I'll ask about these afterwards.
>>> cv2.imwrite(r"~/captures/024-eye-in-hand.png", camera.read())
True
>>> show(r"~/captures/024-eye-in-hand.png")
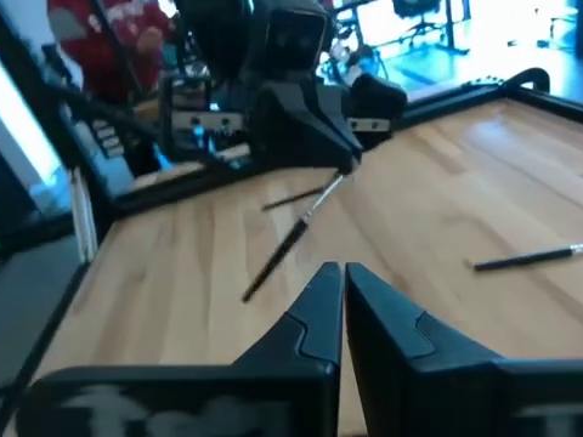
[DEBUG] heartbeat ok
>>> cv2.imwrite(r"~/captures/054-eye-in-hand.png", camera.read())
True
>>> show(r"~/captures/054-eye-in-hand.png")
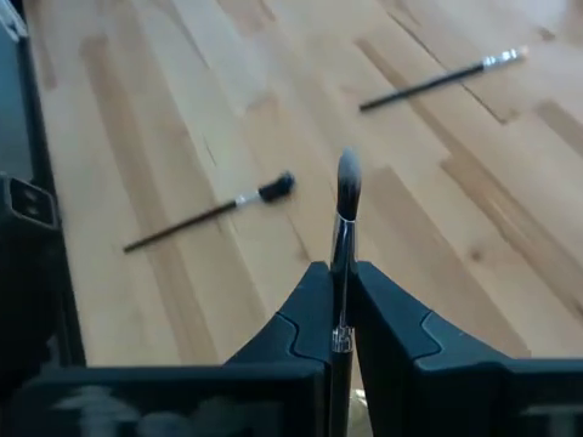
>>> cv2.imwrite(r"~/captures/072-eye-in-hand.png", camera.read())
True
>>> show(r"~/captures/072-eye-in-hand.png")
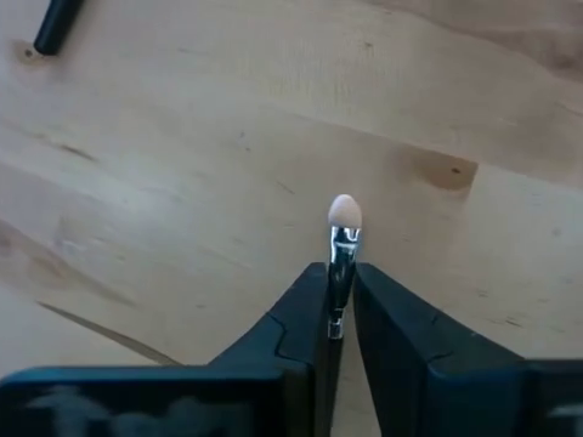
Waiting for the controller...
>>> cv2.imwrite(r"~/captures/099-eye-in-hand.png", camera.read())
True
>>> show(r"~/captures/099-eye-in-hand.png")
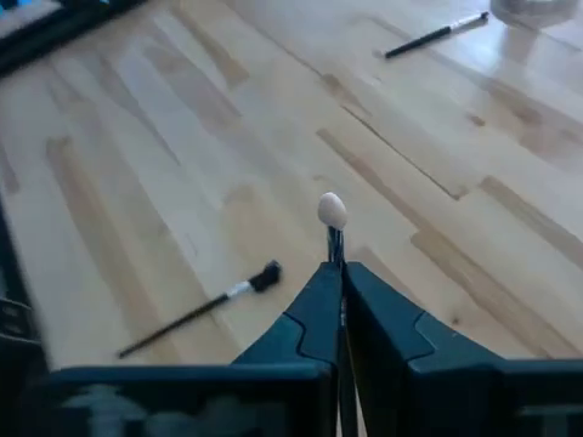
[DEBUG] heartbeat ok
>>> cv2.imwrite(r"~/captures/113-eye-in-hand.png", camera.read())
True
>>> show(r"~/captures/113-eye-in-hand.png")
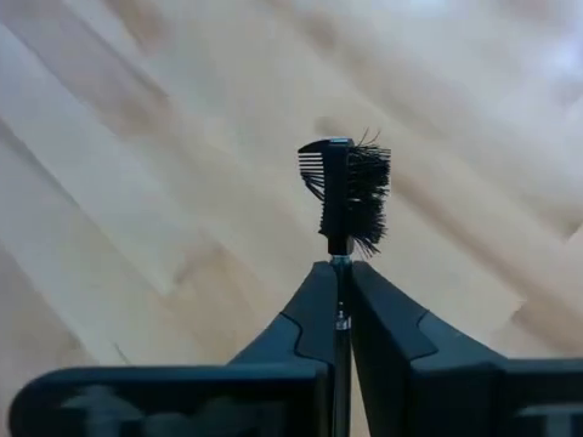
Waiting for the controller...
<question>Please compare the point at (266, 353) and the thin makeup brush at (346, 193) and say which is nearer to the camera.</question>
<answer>The point at (266, 353).</answer>
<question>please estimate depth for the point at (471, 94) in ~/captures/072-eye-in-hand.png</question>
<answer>About 0.10 m.</answer>
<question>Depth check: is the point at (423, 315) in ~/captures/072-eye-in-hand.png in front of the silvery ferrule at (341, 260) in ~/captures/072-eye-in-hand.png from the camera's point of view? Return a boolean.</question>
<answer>True</answer>
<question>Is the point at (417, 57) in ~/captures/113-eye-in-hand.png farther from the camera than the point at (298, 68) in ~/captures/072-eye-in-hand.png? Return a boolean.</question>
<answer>True</answer>
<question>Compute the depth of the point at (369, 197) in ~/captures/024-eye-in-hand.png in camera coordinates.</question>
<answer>About 0.52 m.</answer>
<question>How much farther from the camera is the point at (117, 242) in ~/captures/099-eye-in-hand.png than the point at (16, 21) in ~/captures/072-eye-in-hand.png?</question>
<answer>0.26 m.</answer>
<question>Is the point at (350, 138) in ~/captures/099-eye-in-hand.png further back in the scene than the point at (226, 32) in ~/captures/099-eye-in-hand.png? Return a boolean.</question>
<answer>False</answer>
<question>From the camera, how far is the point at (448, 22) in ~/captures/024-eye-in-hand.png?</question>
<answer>About 4.24 m.</answer>
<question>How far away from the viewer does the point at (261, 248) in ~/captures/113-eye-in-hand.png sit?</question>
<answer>About 0.22 m.</answer>
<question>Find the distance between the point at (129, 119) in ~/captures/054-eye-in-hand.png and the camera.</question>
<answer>About 0.41 m.</answer>
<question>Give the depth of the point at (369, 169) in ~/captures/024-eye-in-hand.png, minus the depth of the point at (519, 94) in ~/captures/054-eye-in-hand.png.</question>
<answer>0.30 m.</answer>
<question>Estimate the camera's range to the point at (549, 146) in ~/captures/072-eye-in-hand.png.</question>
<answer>About 0.09 m.</answer>
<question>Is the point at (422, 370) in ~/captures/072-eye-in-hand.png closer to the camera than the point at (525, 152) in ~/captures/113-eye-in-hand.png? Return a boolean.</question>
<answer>True</answer>
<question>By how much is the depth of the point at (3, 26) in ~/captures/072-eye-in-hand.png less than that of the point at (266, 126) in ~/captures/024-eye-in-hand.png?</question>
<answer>0.12 m.</answer>
